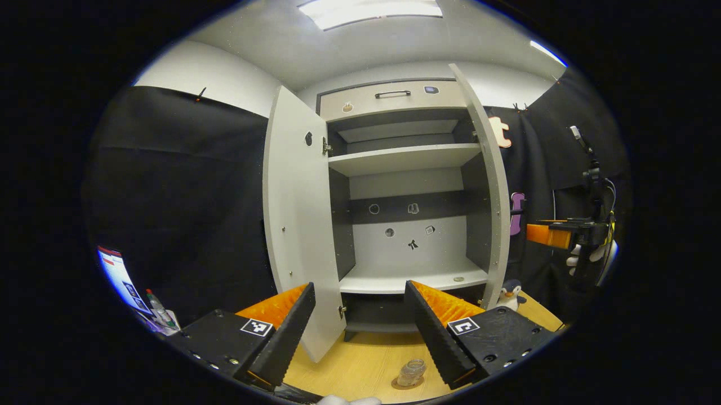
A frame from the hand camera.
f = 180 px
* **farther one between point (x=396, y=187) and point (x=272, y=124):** point (x=396, y=187)
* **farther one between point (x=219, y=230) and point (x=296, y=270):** point (x=219, y=230)
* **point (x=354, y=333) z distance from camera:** 22.5 inches
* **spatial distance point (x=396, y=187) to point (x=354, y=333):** 28.4 inches
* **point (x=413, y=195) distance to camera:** 28.2 inches
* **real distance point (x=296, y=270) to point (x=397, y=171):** 22.6 inches
